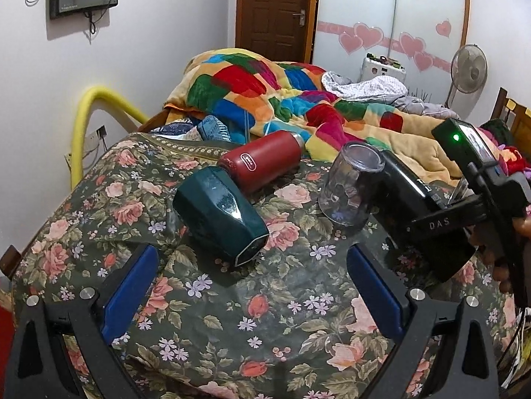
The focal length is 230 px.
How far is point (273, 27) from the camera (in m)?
2.226
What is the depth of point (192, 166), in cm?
49.4
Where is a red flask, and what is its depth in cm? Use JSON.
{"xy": [254, 165], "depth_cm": 27.2}
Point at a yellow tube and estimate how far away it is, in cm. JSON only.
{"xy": [95, 93], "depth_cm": 92.4}
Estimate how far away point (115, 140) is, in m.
1.229
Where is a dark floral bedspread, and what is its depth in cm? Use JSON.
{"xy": [269, 337], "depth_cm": 16.8}
